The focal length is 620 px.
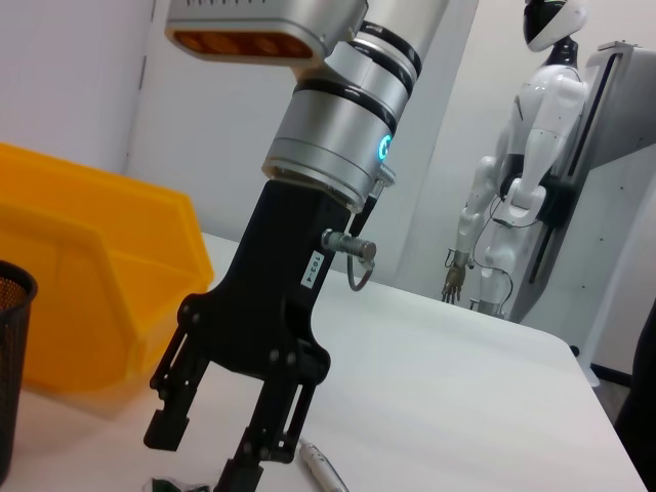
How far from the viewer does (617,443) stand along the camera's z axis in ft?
1.77

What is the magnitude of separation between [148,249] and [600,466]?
396 mm

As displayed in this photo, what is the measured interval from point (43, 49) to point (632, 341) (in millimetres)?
2546

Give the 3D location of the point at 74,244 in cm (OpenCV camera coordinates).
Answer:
(-14.5, -0.2, 37.2)

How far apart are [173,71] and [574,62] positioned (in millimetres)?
1500

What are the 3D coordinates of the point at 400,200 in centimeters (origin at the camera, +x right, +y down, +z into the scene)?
(10.6, -6.4, 82.6)

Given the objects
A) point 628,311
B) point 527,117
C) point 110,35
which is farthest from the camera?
point 628,311

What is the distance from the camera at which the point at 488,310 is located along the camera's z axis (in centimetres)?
193.7

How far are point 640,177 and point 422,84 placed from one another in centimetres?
136.5

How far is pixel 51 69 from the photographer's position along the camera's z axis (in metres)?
0.63

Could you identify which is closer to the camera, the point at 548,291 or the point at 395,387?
the point at 395,387

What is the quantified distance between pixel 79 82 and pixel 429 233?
2031 millimetres

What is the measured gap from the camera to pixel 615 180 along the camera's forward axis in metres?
1.89

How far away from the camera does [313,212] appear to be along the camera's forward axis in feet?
0.95

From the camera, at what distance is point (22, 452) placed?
35.0 centimetres

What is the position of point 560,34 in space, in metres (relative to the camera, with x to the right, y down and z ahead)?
(0.714, -0.639, 1.878)

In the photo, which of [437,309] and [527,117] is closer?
[437,309]

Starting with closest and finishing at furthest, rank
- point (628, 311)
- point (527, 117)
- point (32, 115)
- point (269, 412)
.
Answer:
point (269, 412), point (32, 115), point (527, 117), point (628, 311)

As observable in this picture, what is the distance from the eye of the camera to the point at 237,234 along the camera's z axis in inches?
34.53

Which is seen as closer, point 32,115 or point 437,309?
point 32,115

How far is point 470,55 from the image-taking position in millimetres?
2370

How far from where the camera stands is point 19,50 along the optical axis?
0.57m

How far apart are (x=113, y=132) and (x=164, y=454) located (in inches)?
21.51
